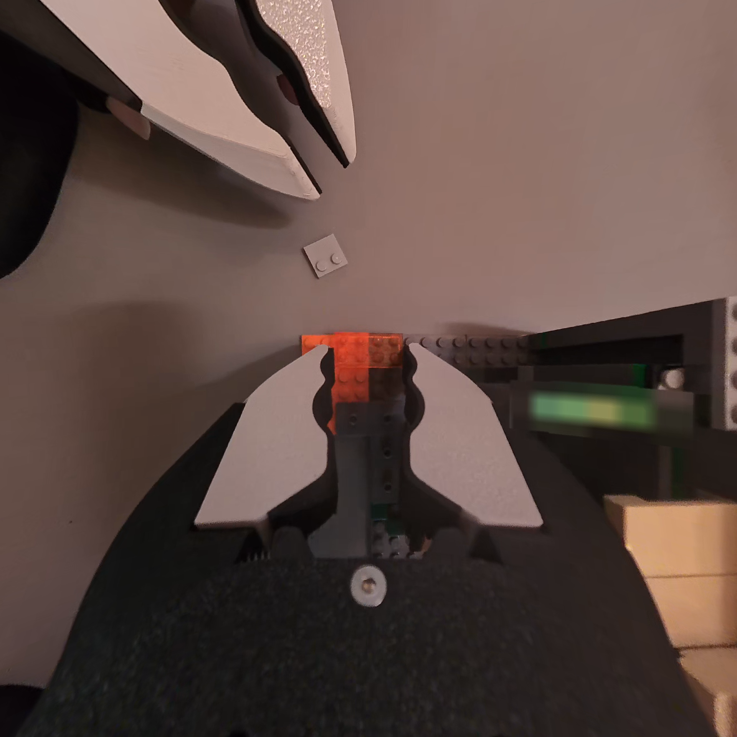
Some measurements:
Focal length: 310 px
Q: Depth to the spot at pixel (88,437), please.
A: About 14.5 cm.
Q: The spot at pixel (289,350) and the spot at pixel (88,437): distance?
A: About 10.2 cm.
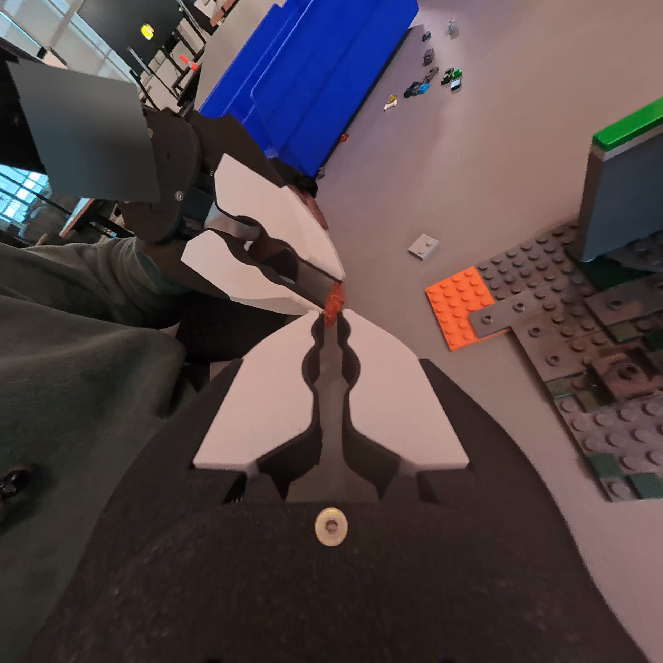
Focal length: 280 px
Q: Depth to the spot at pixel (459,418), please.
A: About 7.4 cm.
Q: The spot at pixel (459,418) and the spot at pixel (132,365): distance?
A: About 26.6 cm.
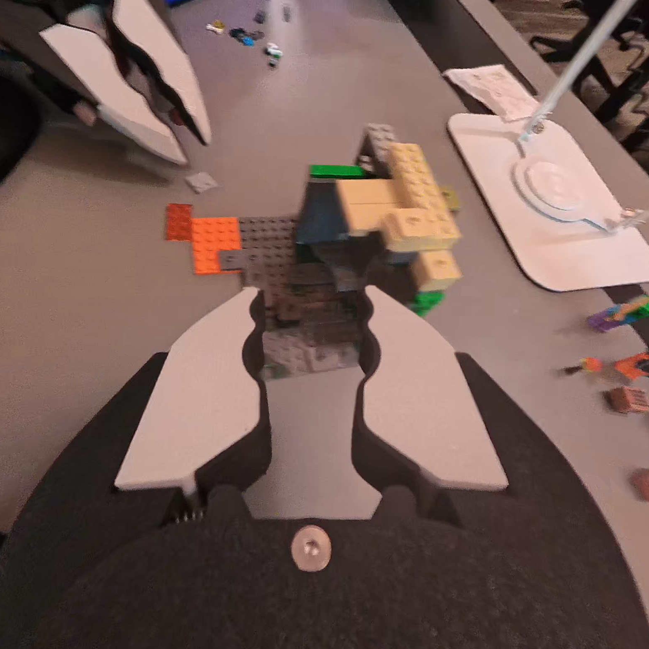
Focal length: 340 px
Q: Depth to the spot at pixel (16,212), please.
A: About 21.6 cm.
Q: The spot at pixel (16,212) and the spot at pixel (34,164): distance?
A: About 4.4 cm.
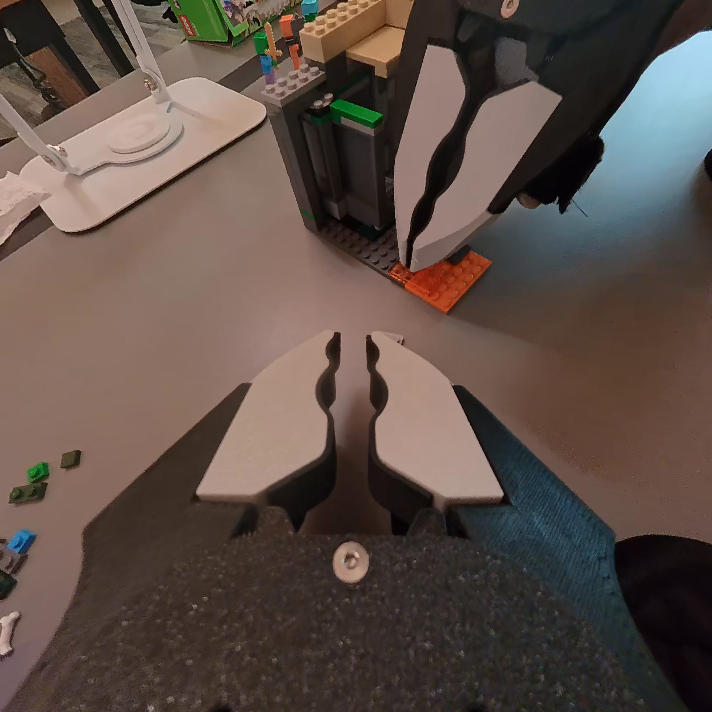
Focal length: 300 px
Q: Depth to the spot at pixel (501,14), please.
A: About 10.2 cm.
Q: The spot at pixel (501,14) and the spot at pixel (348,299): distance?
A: About 13.3 cm.
